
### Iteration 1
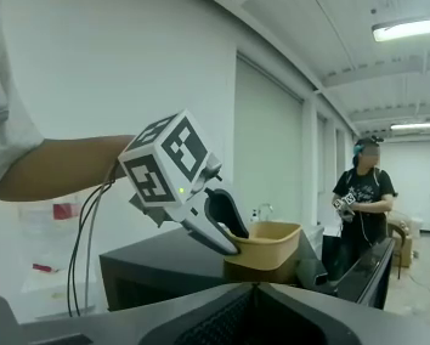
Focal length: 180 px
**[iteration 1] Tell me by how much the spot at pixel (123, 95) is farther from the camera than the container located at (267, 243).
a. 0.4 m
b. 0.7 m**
b


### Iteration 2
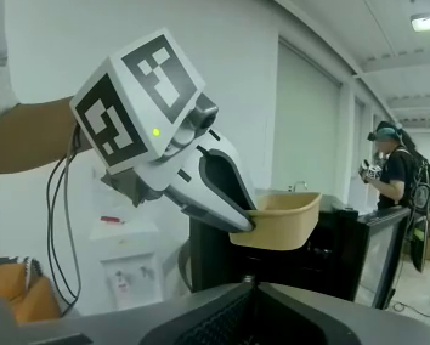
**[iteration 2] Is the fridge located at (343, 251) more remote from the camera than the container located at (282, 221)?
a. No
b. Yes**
b

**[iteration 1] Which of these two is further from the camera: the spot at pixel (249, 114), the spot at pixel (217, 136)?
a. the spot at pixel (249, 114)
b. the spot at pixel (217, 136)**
a

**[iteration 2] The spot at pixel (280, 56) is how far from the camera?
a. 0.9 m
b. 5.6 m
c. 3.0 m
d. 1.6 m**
d

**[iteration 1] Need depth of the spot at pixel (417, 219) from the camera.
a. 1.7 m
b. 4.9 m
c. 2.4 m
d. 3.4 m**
c

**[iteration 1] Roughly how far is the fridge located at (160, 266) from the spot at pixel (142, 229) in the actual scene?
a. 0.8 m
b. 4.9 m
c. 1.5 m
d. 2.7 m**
a

